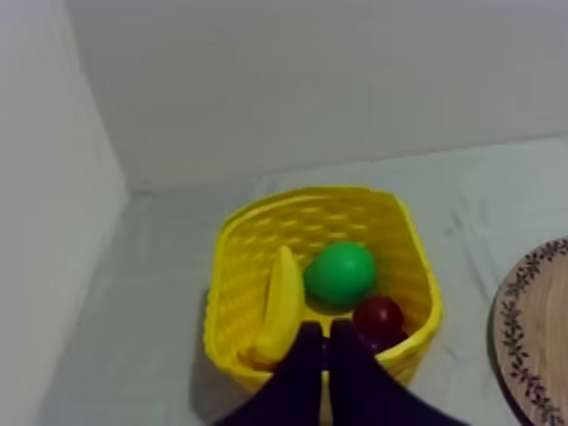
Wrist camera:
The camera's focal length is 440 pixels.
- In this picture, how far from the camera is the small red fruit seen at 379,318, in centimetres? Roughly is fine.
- 38cm.
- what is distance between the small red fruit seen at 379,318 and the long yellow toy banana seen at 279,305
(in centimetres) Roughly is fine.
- approx 10cm
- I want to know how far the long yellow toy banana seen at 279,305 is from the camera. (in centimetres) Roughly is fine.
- Roughly 43cm.
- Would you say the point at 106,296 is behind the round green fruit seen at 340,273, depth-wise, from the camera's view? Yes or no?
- Yes
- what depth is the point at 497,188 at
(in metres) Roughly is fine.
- 0.57m or so.
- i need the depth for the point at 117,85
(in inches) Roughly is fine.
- I'd estimate 25in.
